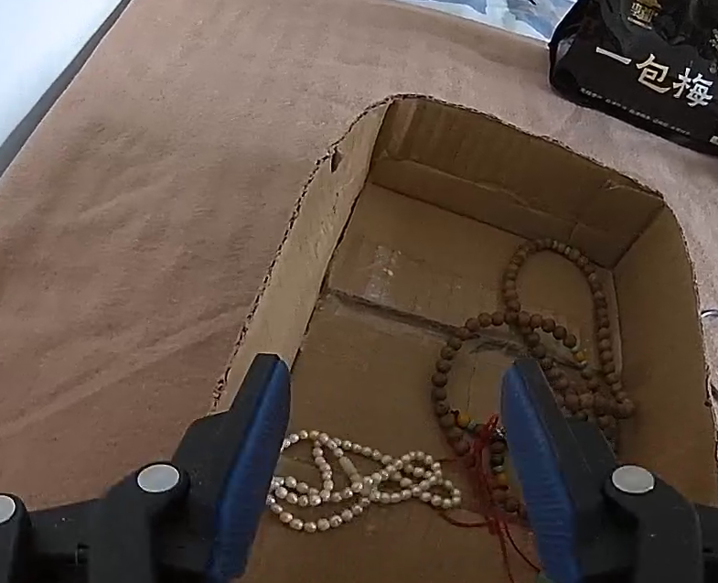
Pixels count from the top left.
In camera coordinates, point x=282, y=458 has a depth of twenty-one centimetres.
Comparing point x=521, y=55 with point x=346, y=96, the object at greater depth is point x=521, y=55.
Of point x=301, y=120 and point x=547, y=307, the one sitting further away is point x=301, y=120.
